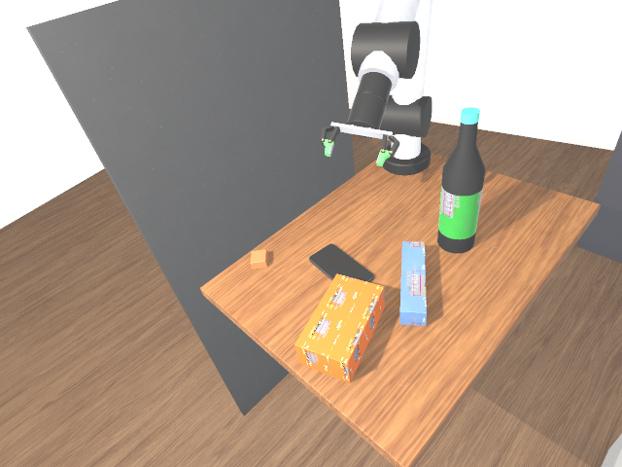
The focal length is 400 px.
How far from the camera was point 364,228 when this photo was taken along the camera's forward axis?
95.9cm

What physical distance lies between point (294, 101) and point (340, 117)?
21.4 cm

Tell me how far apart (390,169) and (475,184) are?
0.384 m

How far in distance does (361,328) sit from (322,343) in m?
0.071

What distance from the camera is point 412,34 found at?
0.760 metres

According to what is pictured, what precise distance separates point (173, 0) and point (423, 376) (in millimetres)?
855

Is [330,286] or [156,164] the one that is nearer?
[330,286]

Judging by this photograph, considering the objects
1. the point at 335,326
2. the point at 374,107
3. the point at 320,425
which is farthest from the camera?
the point at 320,425

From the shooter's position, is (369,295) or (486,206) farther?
(486,206)

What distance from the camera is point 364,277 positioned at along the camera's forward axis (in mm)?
831

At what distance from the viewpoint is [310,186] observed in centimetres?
133.4

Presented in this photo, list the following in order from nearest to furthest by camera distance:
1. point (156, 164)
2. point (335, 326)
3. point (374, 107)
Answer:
point (335, 326)
point (374, 107)
point (156, 164)

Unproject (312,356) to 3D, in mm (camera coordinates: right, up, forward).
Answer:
(2, -204, 671)

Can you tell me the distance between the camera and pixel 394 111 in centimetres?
101.5

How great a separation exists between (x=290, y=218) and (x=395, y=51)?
26.69 inches

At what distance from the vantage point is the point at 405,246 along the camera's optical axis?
837 millimetres

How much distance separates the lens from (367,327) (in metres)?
0.697

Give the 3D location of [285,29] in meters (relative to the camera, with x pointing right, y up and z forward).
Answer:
(-0.066, 0.519, 1.029)

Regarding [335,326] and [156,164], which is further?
[156,164]

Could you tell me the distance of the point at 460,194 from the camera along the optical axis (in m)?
0.757

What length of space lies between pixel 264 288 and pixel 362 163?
83.80 inches

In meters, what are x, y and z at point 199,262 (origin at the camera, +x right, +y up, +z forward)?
(-0.311, -0.080, 1.128)

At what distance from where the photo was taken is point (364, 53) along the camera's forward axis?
78.2 centimetres
